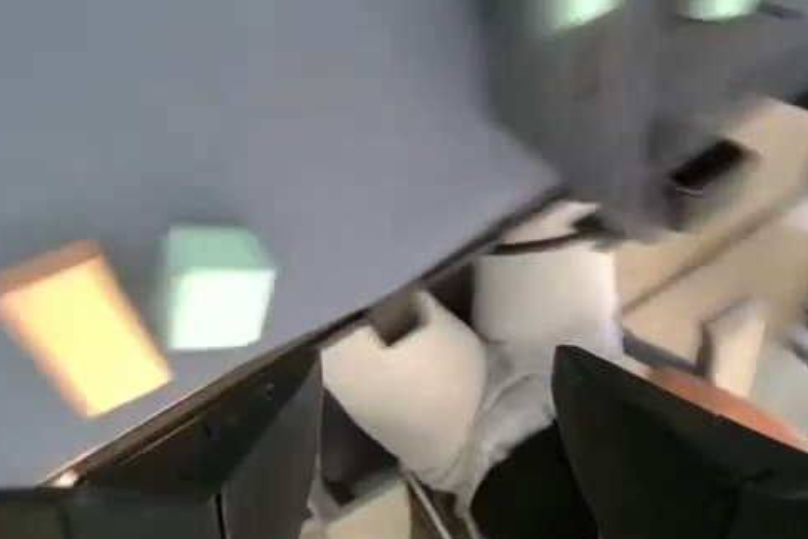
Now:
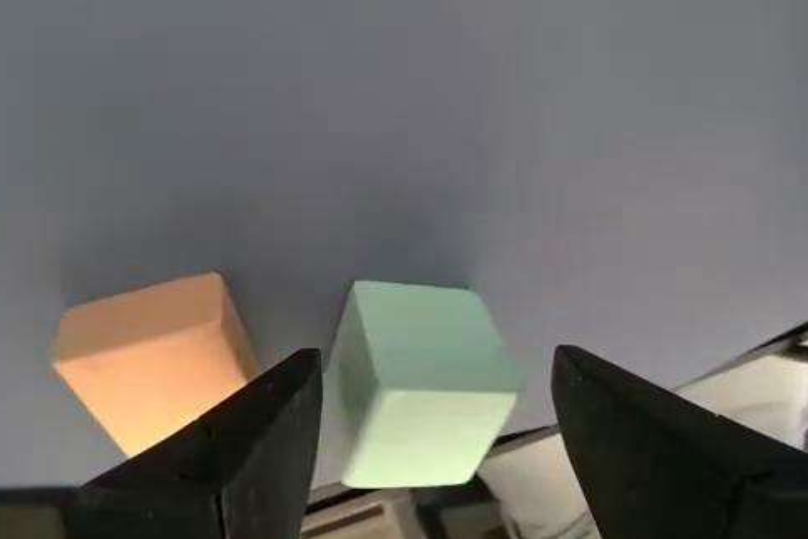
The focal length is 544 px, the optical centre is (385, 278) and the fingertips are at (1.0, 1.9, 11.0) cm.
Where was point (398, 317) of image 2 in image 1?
[194, 242]
